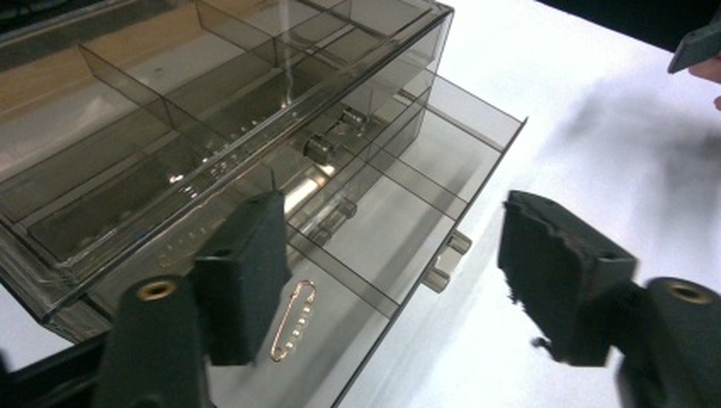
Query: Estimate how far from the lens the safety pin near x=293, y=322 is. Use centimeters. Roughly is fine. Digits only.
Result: 20
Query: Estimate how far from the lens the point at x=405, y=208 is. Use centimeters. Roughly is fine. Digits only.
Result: 26
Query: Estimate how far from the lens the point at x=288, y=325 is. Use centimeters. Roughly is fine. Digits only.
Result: 20
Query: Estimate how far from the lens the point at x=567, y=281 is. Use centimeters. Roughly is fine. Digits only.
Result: 8
